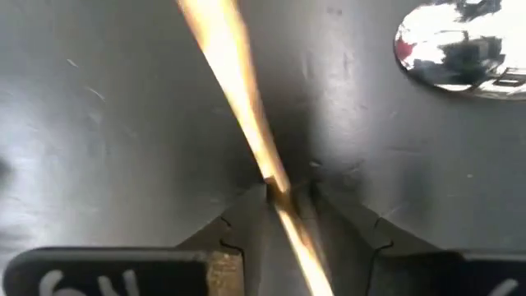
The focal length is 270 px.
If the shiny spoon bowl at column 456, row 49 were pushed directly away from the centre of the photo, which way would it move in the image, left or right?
right
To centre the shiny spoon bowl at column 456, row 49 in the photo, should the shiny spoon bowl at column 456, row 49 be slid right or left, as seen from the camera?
left
